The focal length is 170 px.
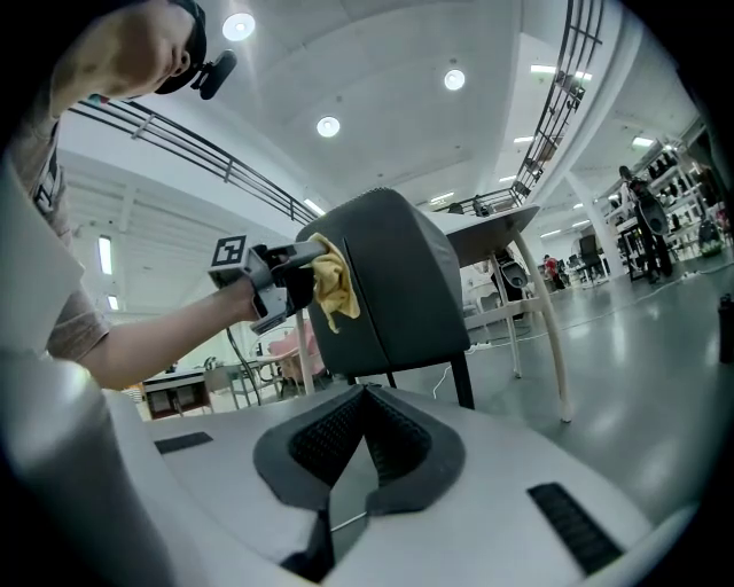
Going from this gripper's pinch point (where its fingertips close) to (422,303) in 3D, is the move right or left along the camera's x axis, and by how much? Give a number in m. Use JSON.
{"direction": "right", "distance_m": 0.127}

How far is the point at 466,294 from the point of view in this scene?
339.3 centimetres

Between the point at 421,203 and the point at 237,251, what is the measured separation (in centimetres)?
947.2

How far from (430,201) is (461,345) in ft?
31.065

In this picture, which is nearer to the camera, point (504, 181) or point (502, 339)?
point (502, 339)

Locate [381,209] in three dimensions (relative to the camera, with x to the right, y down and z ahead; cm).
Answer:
(3.2, -19.9, 36.4)

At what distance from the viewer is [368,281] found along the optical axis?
391mm

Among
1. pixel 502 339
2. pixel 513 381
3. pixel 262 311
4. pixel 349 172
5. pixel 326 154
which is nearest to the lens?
pixel 262 311

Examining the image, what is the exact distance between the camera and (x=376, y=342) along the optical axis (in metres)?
0.410

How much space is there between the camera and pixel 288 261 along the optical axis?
263 mm

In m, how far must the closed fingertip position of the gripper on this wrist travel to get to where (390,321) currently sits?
0.291

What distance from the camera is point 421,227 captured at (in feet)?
1.155

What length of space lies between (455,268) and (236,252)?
444 millimetres

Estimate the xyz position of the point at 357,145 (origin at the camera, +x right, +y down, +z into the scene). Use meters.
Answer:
(-0.298, -4.687, 4.296)

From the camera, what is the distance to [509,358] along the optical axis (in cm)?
110.6

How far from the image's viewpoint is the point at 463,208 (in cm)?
527.8

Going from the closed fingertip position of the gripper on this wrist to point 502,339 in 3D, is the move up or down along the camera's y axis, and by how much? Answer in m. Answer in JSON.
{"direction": "down", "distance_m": 0.419}

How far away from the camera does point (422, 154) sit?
519.8 centimetres

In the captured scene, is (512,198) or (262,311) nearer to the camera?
(262,311)

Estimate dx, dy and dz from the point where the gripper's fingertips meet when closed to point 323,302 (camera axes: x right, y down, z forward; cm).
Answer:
(-7.5, -4.5, 21.9)

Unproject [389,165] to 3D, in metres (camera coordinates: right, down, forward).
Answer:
(0.831, -4.926, 5.514)

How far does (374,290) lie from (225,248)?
0.977 feet

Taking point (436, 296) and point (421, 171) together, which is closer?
point (436, 296)

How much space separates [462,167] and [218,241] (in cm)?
907.7

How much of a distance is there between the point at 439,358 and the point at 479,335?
7.567ft

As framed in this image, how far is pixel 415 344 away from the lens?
38.3 centimetres

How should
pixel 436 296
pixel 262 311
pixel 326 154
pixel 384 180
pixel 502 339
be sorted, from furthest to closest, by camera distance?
1. pixel 384 180
2. pixel 326 154
3. pixel 502 339
4. pixel 436 296
5. pixel 262 311
